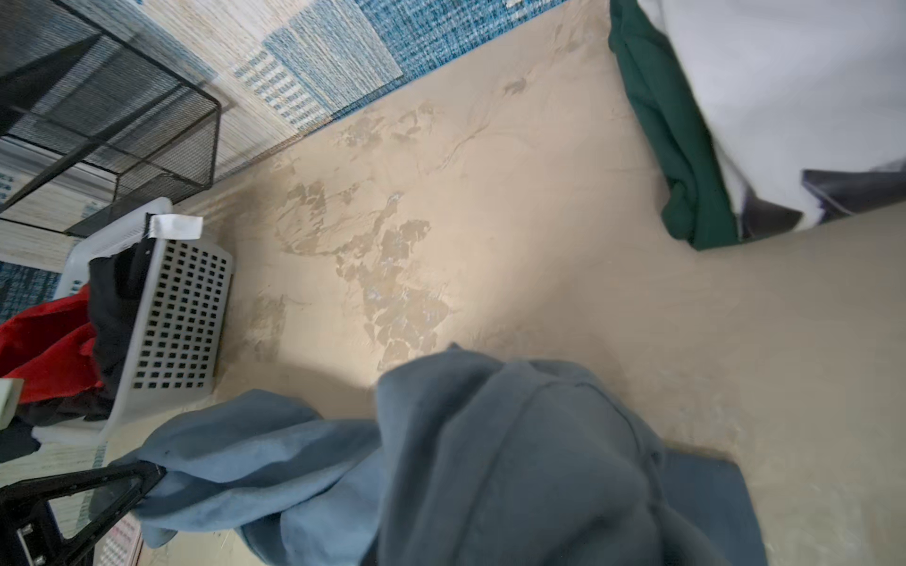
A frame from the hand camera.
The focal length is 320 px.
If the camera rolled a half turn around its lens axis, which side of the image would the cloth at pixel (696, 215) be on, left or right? left
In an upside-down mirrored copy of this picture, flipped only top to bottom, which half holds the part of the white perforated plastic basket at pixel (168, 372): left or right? left
